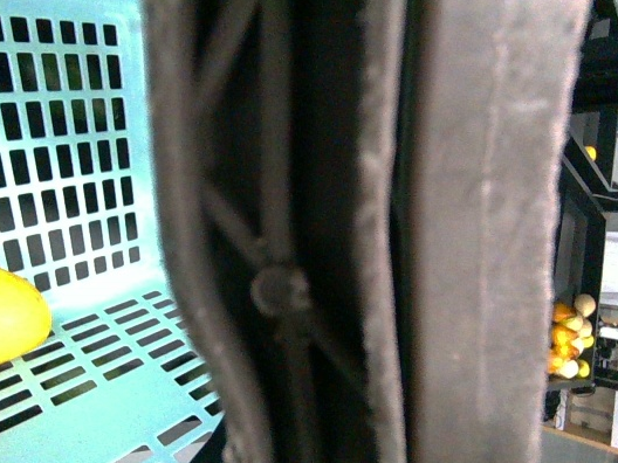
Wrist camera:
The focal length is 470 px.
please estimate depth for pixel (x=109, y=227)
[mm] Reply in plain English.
Seen from the camera, pixel (x=109, y=227) lies at a depth of 320 millimetres.
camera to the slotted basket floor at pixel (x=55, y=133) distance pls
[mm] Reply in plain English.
The slotted basket floor at pixel (x=55, y=133) lies at roughly 276 millimetres from the camera.
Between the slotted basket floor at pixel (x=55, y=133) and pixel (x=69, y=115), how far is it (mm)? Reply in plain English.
A straight line from pixel (x=69, y=115) to the slotted basket floor at pixel (x=55, y=133) would be 14 millimetres long.
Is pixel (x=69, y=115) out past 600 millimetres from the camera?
no
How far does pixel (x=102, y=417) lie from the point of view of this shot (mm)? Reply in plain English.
The depth of pixel (x=102, y=417) is 234 millimetres.
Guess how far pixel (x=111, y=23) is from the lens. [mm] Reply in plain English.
Pixel (x=111, y=23) sits 286 millimetres from the camera.
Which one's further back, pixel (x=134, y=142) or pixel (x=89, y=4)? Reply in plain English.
Of pixel (x=134, y=142) and pixel (x=89, y=4), the more remote from the camera is pixel (x=134, y=142).
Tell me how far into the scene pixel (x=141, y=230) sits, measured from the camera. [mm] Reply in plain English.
The range from the camera to pixel (x=141, y=230) is 341 millimetres.
